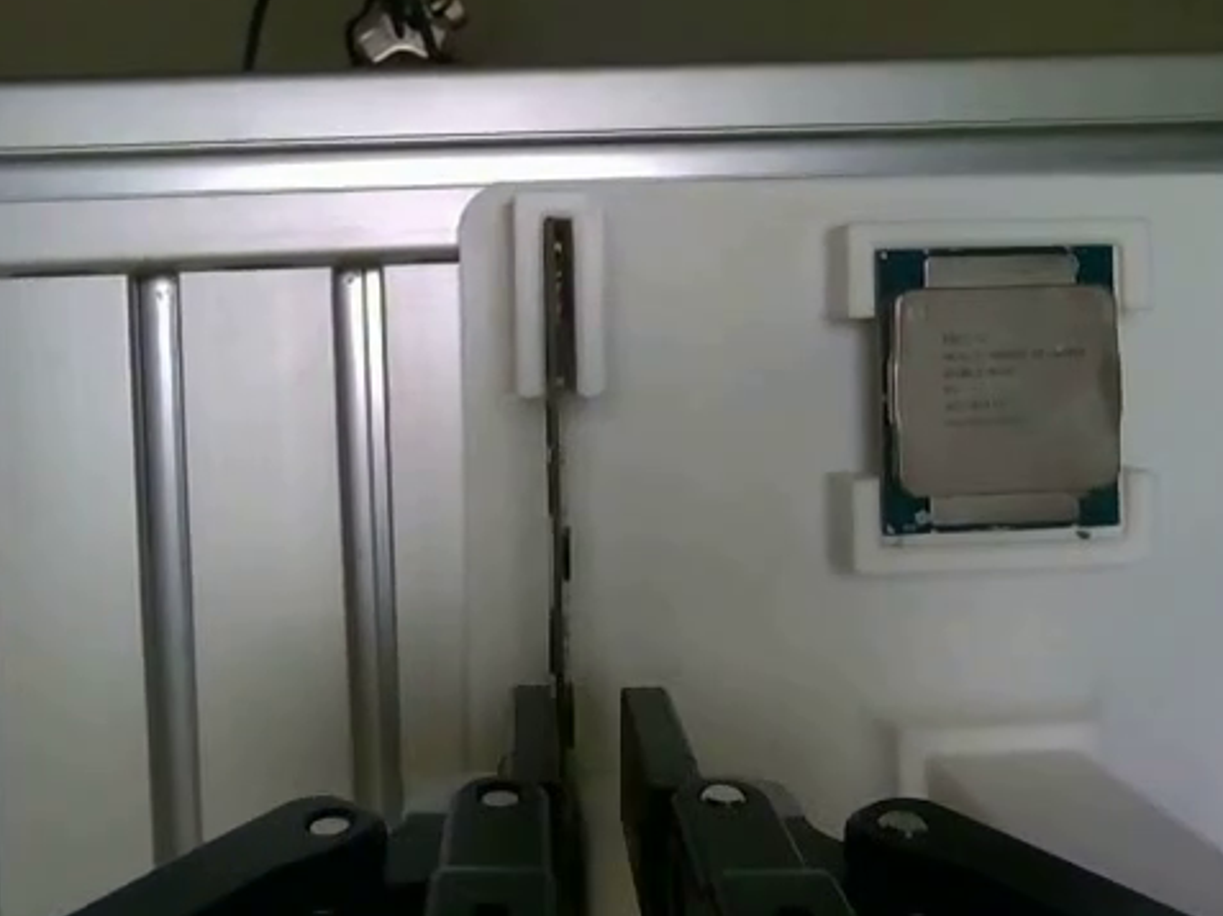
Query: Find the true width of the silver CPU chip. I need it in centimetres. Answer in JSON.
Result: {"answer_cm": 4.2}
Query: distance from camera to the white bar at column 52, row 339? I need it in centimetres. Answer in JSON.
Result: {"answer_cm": 19.6}
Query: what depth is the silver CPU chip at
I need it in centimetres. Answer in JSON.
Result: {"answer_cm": 18.2}
